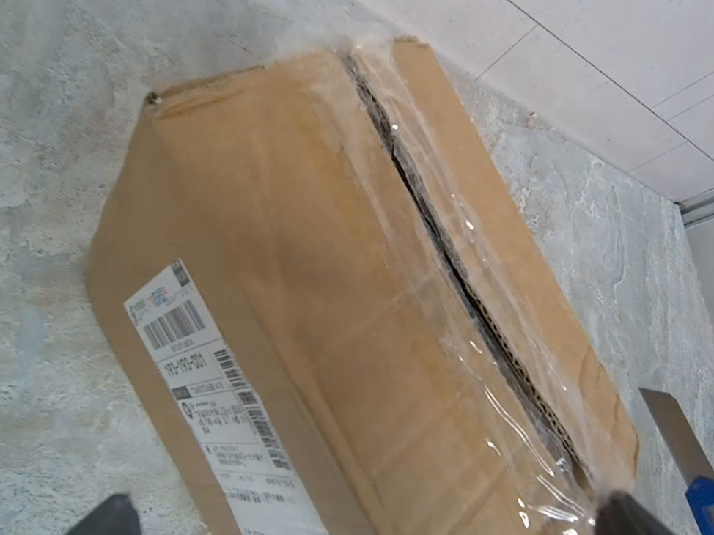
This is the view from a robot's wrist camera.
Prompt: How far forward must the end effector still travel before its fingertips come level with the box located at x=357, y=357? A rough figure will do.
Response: The box located at x=357, y=357 is 0.05 m ahead.

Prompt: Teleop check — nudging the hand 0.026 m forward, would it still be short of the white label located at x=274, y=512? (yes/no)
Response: Yes.

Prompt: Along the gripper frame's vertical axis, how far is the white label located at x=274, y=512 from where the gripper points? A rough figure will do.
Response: You'd move 0.07 m down.

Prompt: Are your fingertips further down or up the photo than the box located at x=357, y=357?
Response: The fingertips are further down in the photo.

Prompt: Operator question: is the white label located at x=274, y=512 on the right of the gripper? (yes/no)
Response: No.

